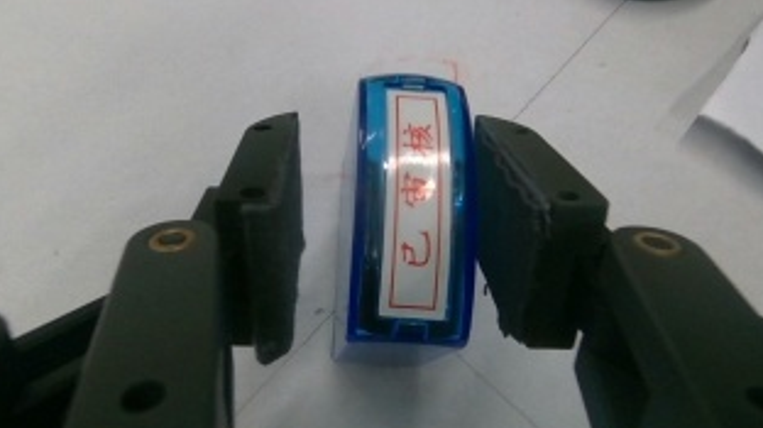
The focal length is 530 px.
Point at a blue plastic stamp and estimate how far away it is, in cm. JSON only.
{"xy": [409, 177], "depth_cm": 9.0}
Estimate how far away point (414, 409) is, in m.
0.12
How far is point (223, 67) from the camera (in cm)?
15.5
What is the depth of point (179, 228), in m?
0.08
